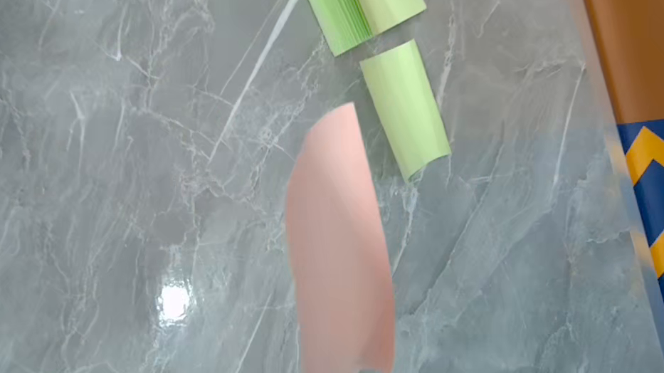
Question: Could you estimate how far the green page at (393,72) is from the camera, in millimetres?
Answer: From the lens, the green page at (393,72) is about 312mm away.

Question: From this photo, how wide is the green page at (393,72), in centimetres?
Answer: Edge to edge, the green page at (393,72) spans 3.8cm.

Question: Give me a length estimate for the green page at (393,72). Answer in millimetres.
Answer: Judging from the image, the green page at (393,72) is about 73mm long.

